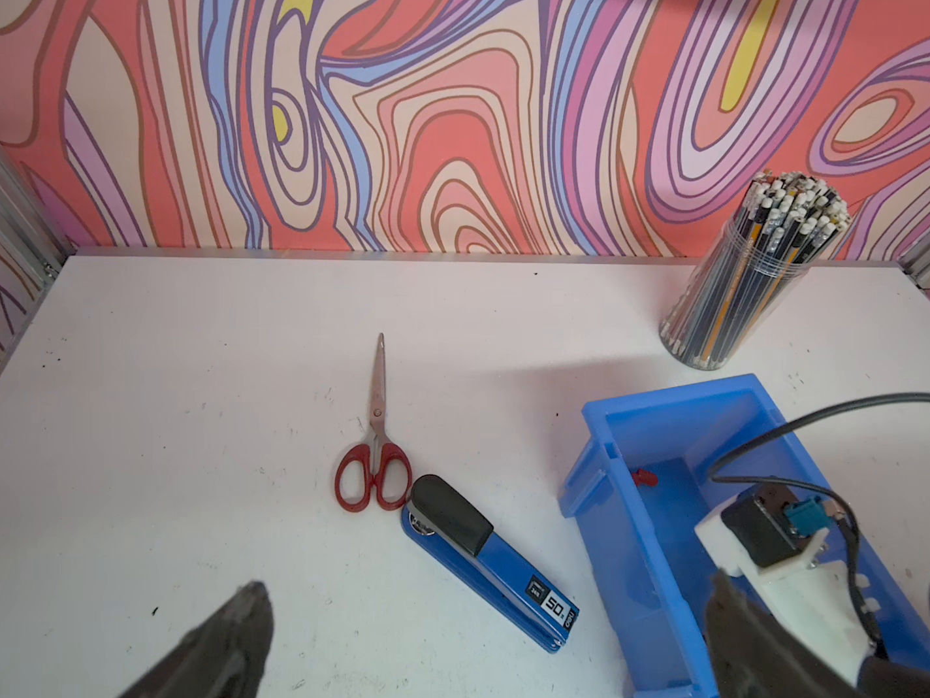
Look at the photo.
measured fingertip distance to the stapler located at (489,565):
22.8 centimeters
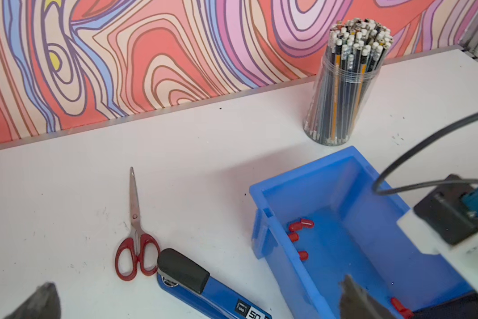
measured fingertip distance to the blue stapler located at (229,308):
28.5 centimeters
